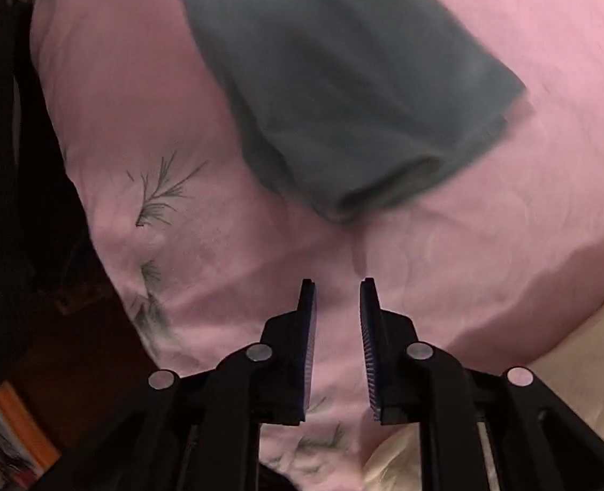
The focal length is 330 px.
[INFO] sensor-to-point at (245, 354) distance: 3.2 inches
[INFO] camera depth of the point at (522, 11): 4.3 inches
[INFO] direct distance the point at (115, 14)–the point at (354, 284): 8.6 inches
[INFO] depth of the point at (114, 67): 5.9 inches
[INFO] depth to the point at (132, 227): 6.3 inches
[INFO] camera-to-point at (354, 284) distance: 5.9 inches
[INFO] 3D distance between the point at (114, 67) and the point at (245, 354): 6.9 inches
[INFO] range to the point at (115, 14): 5.7 inches
